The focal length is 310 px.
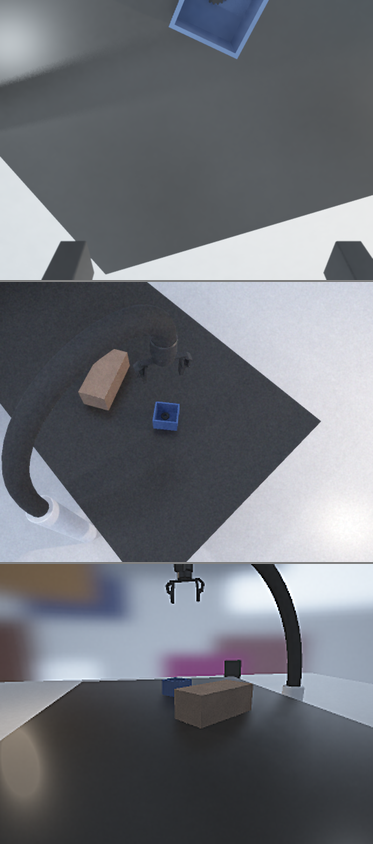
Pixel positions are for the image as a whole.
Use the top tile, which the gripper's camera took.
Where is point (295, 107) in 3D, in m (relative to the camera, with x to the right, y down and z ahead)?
(0.169, -0.050, 0.479)

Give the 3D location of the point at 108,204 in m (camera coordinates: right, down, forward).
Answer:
(-0.149, 0.122, 0.587)

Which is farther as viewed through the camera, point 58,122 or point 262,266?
point 262,266

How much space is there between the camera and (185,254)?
1562 mm

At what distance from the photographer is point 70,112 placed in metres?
0.492

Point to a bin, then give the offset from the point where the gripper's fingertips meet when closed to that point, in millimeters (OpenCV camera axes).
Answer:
(218, 22), offset (34, -204, 296)

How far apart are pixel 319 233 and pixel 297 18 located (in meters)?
1.307

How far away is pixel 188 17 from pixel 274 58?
134 mm

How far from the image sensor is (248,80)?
45.9cm

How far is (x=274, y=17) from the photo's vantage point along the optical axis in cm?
41.4

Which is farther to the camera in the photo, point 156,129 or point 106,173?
point 106,173

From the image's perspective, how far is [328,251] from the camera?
5.017ft

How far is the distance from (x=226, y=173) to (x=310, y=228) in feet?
3.612

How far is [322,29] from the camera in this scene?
421mm

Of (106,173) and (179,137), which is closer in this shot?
(179,137)

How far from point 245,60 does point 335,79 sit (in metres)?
0.139

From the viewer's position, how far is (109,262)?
26.38 inches

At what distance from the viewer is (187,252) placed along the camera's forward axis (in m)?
1.552
